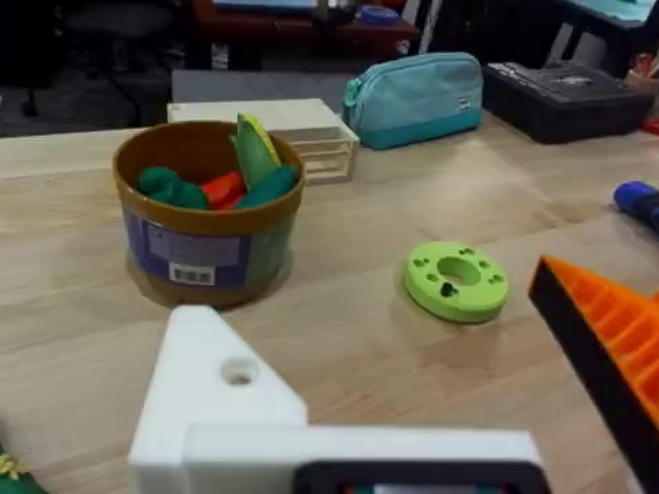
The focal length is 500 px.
Operator: For this image, determine the depth of the holder at [197, 250].
(1) 70.7 cm (2) 33.0 cm
Robot: (2)
Operator: How far is the spot at pixel [490, 176] from me, looking through this camera?
(1) 97.9 cm (2) 40.5 cm (3) 63.0 cm (4) 152.2 cm
Robot: (3)
Operator: Depth comparison between the spot at pixel [273, 37] and the spot at pixel [549, 397]: which is farther?
(1) the spot at pixel [549, 397] (2) the spot at pixel [273, 37]
Robot: (2)
Operator: Check which of the spot at pixel [73, 220] and the spot at pixel [438, 400] is farther from the camera.
(1) the spot at pixel [73, 220] (2) the spot at pixel [438, 400]
Robot: (1)
Operator: I'd like the distance from the camera to the spot at pixel [66, 266].
(1) 14.7 cm (2) 63.8 cm (3) 39.1 cm (4) 24.0 cm
Robot: (3)
Operator: How far is the spot at pixel [610, 45] from where the picture was taken?
(1) 49.7 cm (2) 157.4 cm (3) 88.5 cm
Robot: (2)
